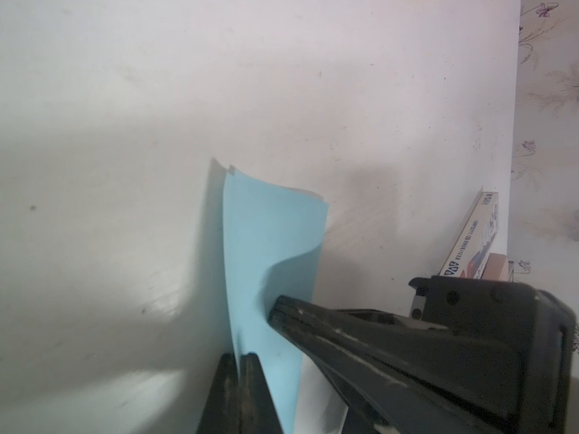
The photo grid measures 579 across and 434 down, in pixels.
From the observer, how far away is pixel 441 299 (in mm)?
158

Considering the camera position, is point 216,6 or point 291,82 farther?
point 291,82

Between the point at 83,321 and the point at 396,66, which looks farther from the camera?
the point at 396,66

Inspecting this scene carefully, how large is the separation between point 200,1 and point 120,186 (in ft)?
0.18

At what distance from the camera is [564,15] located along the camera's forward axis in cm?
57.2

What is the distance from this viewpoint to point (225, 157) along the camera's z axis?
8.7cm

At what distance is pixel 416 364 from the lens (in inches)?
4.26

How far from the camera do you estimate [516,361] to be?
109 millimetres

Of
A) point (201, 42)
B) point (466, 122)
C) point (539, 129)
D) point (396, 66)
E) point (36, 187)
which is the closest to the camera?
point (36, 187)

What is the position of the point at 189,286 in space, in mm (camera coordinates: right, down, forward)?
(-31, 20, 83)

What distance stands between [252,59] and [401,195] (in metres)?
0.14

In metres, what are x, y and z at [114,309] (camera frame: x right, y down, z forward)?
(-0.046, 0.023, 0.066)

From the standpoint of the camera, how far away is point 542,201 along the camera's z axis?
0.66 metres

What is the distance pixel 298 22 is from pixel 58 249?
0.11 metres

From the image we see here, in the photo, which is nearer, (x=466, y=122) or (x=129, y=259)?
(x=129, y=259)

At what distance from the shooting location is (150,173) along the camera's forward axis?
6.9 centimetres

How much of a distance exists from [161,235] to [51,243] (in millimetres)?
26

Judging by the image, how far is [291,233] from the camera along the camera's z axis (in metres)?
0.12

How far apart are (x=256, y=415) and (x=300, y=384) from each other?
0.07m

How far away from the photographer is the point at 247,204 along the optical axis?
3.77 inches

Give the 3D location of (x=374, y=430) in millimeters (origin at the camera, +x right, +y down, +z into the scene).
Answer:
(37, 93, 140)

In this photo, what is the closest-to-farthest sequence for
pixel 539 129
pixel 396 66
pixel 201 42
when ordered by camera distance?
1. pixel 201 42
2. pixel 396 66
3. pixel 539 129

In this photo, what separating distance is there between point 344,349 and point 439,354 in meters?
0.03
